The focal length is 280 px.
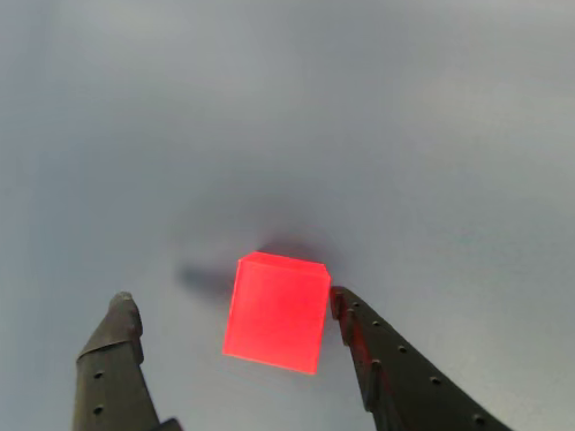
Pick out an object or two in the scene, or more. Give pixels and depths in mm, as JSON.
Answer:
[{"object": "red cube", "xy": [278, 314], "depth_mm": 110}]

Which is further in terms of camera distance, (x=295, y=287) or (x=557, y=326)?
(x=557, y=326)

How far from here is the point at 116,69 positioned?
0.139 metres

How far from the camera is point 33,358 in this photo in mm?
153

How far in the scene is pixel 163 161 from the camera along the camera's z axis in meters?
0.144

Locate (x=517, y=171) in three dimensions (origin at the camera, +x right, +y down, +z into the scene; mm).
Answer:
(117, -23, 146)

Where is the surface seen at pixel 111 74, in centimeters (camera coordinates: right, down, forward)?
(-9.0, -7.2, 14.0)

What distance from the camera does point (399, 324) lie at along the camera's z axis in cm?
15.2

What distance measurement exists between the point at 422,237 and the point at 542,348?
86 millimetres

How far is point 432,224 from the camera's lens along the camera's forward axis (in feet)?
0.485

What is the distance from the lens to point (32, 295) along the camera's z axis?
5.89 inches

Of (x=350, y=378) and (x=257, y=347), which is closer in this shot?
(x=257, y=347)

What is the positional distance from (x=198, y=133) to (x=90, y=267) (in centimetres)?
9.2

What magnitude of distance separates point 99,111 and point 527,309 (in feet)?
0.798

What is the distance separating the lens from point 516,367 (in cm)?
15.3

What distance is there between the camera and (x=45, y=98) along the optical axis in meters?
0.141

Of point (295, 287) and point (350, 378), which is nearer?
point (295, 287)

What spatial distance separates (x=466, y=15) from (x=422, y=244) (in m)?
0.118
